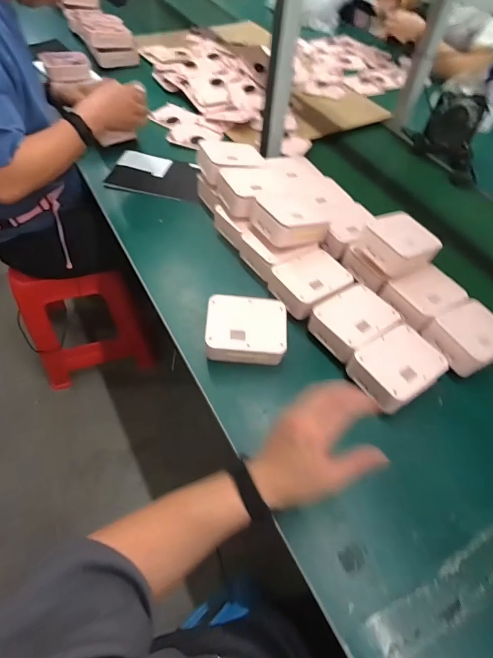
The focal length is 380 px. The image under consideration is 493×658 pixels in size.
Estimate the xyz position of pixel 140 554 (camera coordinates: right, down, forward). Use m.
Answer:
(-0.104, 0.221, 0.378)

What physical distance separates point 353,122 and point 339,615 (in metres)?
1.155

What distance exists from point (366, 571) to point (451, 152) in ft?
3.251

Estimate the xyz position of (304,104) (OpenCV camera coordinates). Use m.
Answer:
(0.172, -0.663, 1.138)

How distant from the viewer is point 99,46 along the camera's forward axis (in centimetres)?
117.3

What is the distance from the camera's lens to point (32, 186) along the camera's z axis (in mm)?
728

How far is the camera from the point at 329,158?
108.3cm

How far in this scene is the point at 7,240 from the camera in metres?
0.923

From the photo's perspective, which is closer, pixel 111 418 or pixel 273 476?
pixel 273 476

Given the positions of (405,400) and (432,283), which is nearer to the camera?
(405,400)

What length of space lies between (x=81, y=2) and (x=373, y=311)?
4.832 ft

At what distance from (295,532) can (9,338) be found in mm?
1240

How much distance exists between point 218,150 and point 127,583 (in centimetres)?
73.4

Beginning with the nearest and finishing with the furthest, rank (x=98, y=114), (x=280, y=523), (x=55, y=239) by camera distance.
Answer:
1. (x=280, y=523)
2. (x=98, y=114)
3. (x=55, y=239)

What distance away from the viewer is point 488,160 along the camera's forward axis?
1105mm

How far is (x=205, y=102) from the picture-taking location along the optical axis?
3.453 ft

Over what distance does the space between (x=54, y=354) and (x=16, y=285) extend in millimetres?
358

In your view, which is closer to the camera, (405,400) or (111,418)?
(405,400)

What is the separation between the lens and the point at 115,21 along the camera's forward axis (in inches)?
45.80

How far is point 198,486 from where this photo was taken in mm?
416

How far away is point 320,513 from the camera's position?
1.654 ft

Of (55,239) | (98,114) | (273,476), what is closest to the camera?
(273,476)

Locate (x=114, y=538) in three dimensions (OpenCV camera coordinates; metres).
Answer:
(-0.129, 0.205, 0.376)
